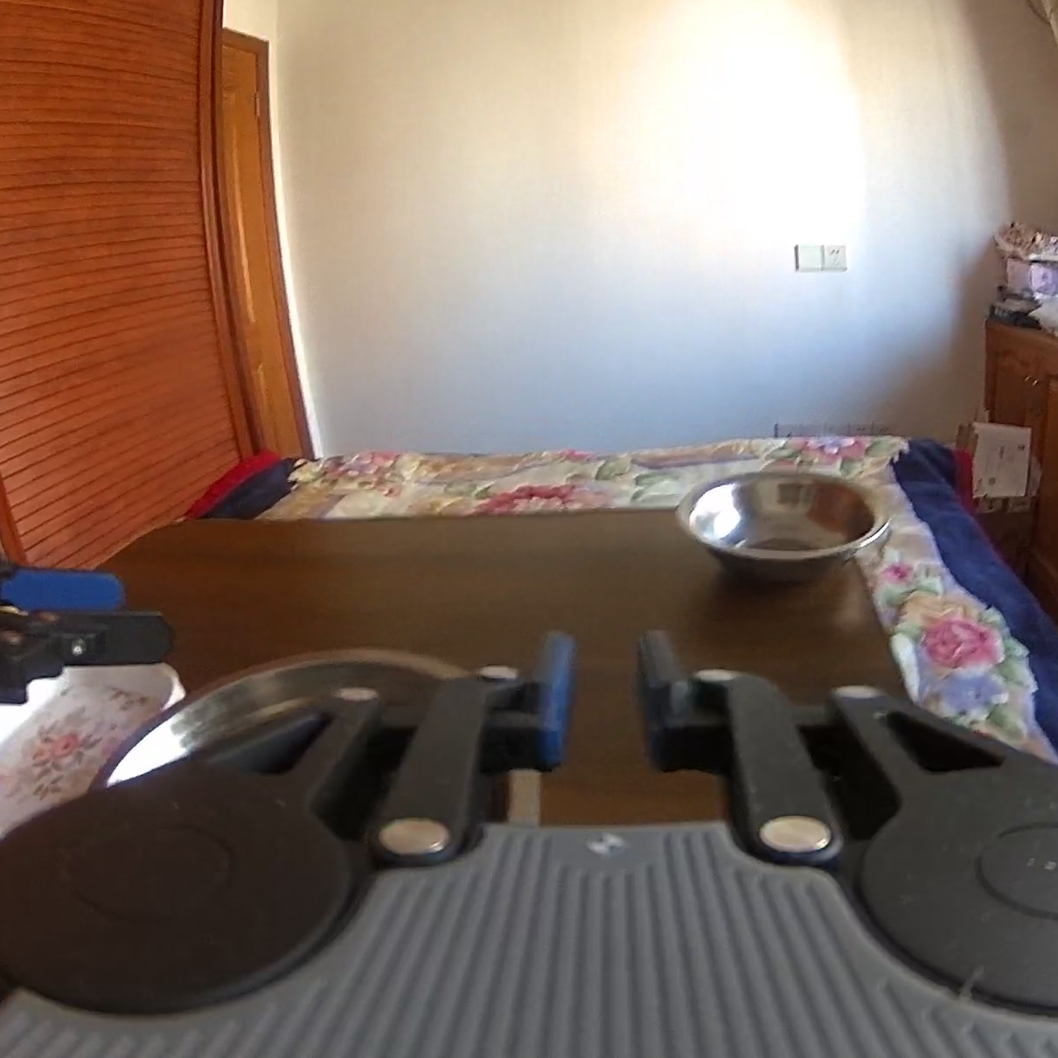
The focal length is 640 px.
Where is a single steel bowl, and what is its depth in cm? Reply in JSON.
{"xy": [785, 525], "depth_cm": 39.9}
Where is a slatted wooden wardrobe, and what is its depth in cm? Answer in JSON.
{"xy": [81, 272], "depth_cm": 79.5}
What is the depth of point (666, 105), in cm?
174.9
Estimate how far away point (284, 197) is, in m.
2.00
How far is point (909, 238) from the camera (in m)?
1.77
